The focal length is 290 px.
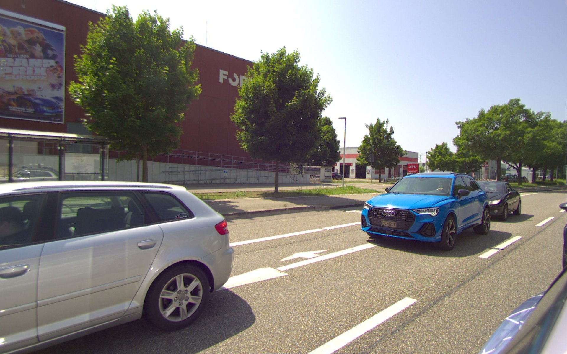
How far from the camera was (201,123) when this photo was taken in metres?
26.8

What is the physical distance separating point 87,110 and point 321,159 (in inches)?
1272

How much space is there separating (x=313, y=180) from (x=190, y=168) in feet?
49.1

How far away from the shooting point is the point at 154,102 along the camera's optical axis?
12.2 meters

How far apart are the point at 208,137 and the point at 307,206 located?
17252 mm

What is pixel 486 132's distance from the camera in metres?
35.2

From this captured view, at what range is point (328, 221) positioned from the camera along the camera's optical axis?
9.55 metres

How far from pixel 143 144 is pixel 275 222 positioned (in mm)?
7531

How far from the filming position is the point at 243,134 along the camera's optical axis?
15.9m

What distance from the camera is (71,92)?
36.9ft

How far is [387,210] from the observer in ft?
20.5

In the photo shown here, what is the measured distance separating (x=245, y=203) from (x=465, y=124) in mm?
36302

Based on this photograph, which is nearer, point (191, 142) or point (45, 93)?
point (45, 93)

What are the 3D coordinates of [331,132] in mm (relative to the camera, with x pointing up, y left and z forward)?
(5617, -7249, 41313)

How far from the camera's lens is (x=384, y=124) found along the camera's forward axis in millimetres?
38939

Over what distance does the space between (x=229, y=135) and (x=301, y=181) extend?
8734mm

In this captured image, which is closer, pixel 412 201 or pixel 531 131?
pixel 412 201

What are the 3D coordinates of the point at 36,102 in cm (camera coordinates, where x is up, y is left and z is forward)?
(447, 1594, 1919)

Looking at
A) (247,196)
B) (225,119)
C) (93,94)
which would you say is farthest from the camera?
(225,119)

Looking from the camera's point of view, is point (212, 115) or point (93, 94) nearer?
point (93, 94)

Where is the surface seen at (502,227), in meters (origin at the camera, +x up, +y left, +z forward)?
(-1.51, -6.46, 8.51)

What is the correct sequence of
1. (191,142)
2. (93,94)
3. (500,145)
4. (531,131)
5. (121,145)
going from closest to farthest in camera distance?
(93,94) → (121,145) → (191,142) → (531,131) → (500,145)

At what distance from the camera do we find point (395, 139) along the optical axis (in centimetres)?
3955
